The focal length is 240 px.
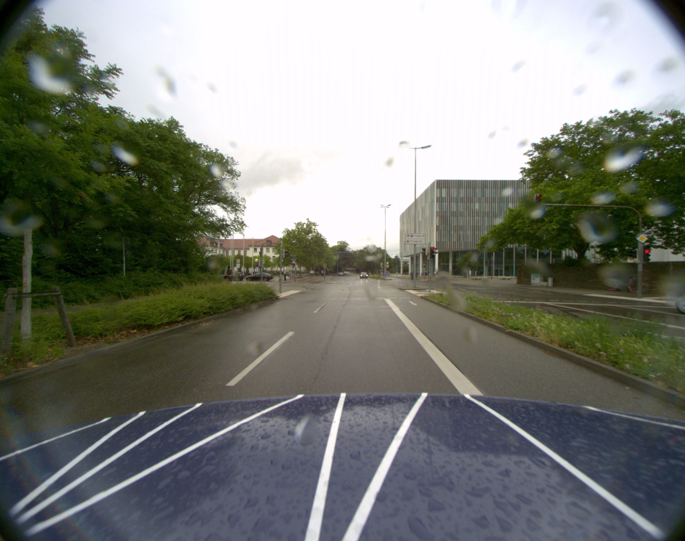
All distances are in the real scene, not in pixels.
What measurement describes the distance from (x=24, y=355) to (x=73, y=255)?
35.2 ft

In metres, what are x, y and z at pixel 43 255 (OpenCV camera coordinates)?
(-12.37, -0.72, 9.89)

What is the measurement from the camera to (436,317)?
28.0ft

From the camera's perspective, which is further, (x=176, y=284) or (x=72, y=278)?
(x=176, y=284)

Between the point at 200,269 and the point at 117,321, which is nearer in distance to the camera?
the point at 117,321

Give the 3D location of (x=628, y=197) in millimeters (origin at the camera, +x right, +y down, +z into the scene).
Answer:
(18499, -4902, 15661)

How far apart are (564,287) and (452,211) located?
4968 cm

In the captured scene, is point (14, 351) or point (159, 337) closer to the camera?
point (14, 351)

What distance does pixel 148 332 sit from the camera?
6.01 m

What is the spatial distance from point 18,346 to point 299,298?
1149 cm

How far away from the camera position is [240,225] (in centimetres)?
3021

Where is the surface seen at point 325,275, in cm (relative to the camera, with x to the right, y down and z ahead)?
(-444, 62, 5796)

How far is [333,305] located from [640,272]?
23.7m

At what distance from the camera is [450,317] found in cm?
844

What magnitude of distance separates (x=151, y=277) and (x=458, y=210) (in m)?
72.6

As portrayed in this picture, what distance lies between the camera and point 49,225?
43.1ft

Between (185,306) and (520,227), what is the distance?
2707cm

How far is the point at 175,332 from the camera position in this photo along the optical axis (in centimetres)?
636

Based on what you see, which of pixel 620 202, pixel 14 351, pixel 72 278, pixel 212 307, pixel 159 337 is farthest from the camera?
pixel 620 202

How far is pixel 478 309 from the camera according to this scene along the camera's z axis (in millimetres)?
8515

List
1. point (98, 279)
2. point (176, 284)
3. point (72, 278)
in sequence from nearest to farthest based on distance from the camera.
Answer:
1. point (72, 278)
2. point (98, 279)
3. point (176, 284)

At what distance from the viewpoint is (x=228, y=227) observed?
28198 millimetres

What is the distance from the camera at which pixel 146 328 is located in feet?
19.1
